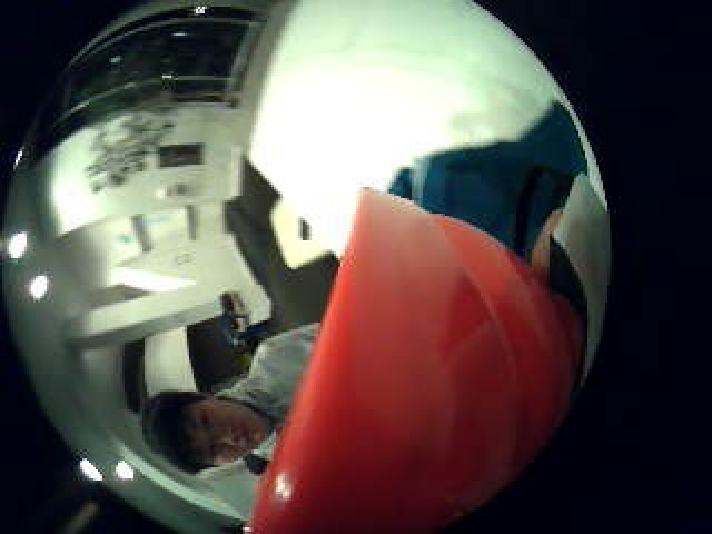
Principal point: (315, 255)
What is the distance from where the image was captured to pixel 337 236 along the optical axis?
37.2 cm

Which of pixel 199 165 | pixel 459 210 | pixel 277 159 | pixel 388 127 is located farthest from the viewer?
pixel 199 165

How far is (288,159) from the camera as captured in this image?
0.45 metres

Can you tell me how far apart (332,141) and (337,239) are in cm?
21.0

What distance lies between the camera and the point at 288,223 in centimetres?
111.3

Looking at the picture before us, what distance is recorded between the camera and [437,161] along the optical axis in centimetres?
15.8

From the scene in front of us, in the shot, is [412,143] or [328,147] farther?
[328,147]

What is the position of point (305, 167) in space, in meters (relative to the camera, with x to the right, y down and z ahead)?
(-0.024, -0.218, 0.402)

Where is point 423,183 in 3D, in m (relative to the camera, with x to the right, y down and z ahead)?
(0.126, -0.084, 0.171)

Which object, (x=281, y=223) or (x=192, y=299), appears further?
(x=192, y=299)

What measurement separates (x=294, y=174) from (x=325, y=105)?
19.6cm

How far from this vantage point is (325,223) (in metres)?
0.39

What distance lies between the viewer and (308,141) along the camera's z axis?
1.221ft

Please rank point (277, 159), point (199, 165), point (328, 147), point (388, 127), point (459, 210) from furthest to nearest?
1. point (199, 165)
2. point (277, 159)
3. point (328, 147)
4. point (388, 127)
5. point (459, 210)

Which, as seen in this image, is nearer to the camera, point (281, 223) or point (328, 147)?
point (328, 147)

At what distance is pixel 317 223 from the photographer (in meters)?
0.42

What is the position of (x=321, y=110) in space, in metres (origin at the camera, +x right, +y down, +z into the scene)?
(0.013, -0.328, 0.314)

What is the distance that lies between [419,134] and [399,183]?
0.278 ft

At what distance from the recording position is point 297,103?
369 millimetres

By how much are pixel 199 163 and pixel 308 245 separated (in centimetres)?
246.6

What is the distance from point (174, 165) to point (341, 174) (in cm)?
289.2

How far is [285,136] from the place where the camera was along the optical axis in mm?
439

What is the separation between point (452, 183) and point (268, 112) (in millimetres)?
644
